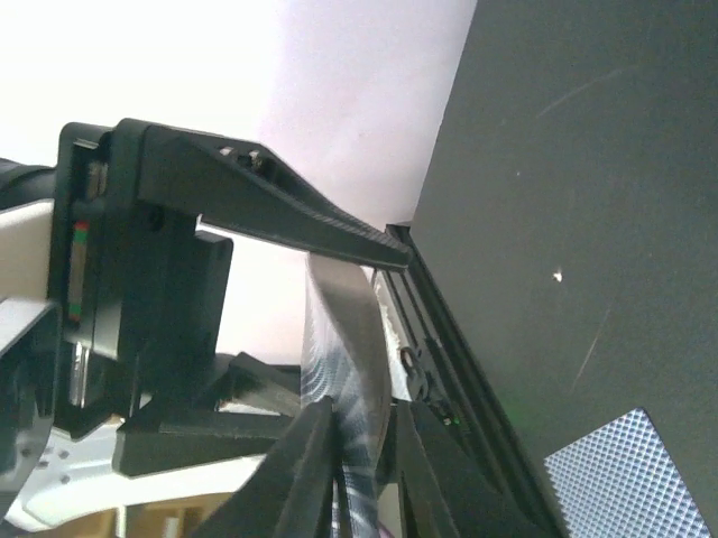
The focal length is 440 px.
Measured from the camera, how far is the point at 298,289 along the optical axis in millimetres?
674

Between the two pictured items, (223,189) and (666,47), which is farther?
(666,47)

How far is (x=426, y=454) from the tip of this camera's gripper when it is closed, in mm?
32

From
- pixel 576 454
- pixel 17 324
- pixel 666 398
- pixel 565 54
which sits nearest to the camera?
pixel 17 324

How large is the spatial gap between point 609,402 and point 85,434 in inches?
9.47

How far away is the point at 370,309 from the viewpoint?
0.357 feet

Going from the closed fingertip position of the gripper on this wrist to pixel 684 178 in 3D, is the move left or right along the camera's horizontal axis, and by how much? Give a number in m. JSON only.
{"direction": "right", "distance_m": 0.148}

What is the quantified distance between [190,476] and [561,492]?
252mm

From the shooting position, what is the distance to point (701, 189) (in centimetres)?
19.0

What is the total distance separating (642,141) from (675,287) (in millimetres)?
77

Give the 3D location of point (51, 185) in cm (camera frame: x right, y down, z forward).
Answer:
(-10.3, -2.9, 14.8)

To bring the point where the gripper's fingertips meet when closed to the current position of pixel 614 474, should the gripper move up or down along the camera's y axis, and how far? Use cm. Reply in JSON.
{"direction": "down", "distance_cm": 7.2}

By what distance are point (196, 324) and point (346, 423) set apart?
86mm

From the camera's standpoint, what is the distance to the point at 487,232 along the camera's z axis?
36.2cm

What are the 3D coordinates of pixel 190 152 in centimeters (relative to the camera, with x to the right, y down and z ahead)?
(-4.2, -3.0, 11.3)

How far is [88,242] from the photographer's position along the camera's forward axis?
0.125 m

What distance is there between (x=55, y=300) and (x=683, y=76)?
0.271 m

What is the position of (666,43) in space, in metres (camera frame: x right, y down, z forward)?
(0.152, -0.111, 0.211)

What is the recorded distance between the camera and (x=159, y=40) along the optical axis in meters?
0.457

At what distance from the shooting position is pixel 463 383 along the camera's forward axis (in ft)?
1.207

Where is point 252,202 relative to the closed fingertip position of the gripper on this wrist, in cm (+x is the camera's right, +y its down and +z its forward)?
(-3.0, -5.1, 2.2)

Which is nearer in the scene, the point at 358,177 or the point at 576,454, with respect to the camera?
the point at 576,454

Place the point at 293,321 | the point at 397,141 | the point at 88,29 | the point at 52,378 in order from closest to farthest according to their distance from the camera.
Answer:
the point at 52,378
the point at 88,29
the point at 397,141
the point at 293,321

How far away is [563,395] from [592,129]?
159 mm

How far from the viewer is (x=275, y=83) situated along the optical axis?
1.629 ft

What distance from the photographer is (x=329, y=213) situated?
0.135 m

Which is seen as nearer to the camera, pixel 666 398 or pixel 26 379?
pixel 26 379
